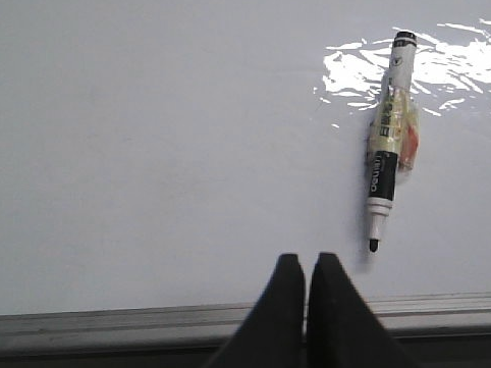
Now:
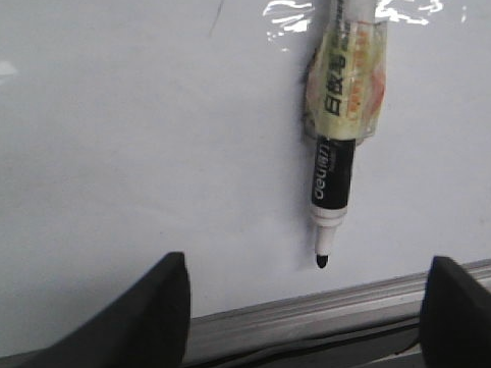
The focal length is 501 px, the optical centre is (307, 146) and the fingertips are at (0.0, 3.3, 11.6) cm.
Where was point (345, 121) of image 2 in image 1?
[391, 140]
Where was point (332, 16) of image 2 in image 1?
[385, 89]
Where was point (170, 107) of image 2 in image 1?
[286, 145]
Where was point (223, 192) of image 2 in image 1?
[309, 202]
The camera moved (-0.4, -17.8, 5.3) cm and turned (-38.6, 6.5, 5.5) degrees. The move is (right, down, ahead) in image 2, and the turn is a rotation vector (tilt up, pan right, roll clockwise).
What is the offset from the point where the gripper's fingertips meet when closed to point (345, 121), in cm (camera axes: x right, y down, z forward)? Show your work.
Match in image 1: (391, 140)
Lens distortion: small
With the camera's turn undone = (391, 140) rotated by (38.6, -6.5, -5.5) degrees = (326, -269)
Parallax in y = -269 - 121 = -390 px
Pixels from centre = -269 - 146 = -415 px
Depth = (focal length * move down - pixels from centre * move ahead) / parallax = (501 * (-17.8) - (-415) * 5.3) / (-390) = (-8917.8 - (-2199.5)) / (-390) = -6718.3 / (-390) = 17.2 cm
Right of the camera = (x - centre x) * depth / focal length = (345 - 307) * 17.2 / 501 = 1.3 cm
Down from the camera = (y - centre y) * depth / focal length = (121 - 146) * 17.2 / 501 = -0.9 cm
From the fingertips = (right, down, depth) - fingertips = (1.3, -0.9, 17.2) - (0.0, 3.3, 11.6) = (1.3, -4.2, 5.6) cm
Is that point where the fingertips would close? no
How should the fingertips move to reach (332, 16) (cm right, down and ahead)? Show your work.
Match in image 1: (385, 89)
Lens distortion: small
With the camera's turn undone = (385, 89) rotated by (38.6, -6.5, -5.5) degrees = (316, -361)
Parallax in y = -361 - 16 = -377 px
Pixels from centre = -361 - 146 = -507 px
Depth = (focal length * move down - pixels from centre * move ahead) / parallax = (501 * (-17.8) - (-507) * 5.3) / (-377) = (-8917.8 - (-2687.1)) / (-377) = -6230.7 / (-377) = 16.5 cm
Right of the camera = (x - centre x) * depth / focal length = (332 - 307) * 16.5 / 501 = 0.8 cm
Down from the camera = (y - centre y) * depth / focal length = (16 - 146) * 16.5 / 501 = -4.3 cm
From the fingertips = (right, down, depth) - fingertips = (0.8, -4.3, 16.5) - (0.0, 3.3, 11.6) = (0.8, -7.6, 4.9) cm
Is that point where the fingertips would close? no
